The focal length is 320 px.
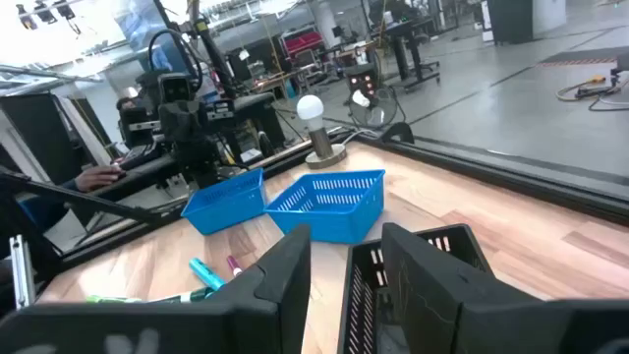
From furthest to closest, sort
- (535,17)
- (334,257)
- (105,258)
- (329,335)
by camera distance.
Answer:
(535,17), (105,258), (334,257), (329,335)

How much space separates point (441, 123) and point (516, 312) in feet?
11.130

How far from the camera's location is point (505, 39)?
4.176m

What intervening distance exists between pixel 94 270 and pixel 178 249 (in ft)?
0.635

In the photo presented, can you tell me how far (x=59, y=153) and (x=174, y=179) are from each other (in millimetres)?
3034

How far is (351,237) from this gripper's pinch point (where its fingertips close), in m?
0.297

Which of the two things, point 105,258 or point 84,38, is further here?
point 84,38

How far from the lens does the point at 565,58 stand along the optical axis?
11.445 feet

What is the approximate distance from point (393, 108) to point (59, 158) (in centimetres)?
355.9

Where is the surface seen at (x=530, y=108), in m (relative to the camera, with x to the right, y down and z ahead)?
(1.880, -0.615, 2.776)

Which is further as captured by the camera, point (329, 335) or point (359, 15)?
point (359, 15)

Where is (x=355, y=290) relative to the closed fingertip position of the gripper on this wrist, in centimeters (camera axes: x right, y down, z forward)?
(2.3, 7.6, 16.1)

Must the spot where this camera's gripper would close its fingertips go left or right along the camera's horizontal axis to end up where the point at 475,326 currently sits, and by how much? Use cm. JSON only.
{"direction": "right", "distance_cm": 1.7}

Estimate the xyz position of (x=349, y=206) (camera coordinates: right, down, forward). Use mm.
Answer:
(52, 44, 496)

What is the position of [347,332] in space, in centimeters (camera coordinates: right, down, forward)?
(2.2, 10.8, 22.3)

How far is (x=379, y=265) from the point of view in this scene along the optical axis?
0.999ft

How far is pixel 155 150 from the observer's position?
117.1 centimetres

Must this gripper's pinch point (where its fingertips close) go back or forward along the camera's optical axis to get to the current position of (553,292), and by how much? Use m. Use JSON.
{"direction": "forward", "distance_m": 0.148}

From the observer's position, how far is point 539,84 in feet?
10.545

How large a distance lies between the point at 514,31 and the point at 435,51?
97.5 centimetres

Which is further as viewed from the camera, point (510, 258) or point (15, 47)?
point (15, 47)

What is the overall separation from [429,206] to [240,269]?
0.275 m

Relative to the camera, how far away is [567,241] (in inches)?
11.77

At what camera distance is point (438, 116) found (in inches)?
132.54

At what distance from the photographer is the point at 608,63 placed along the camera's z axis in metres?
2.961

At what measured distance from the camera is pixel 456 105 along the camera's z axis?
3490 millimetres

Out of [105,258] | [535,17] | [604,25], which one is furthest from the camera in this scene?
[535,17]
